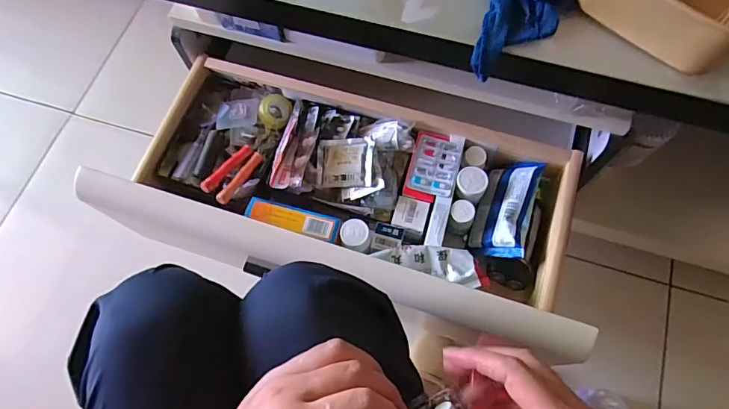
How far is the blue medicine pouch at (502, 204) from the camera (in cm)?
59.8
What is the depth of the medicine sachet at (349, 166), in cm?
60.7
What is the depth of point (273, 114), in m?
0.649
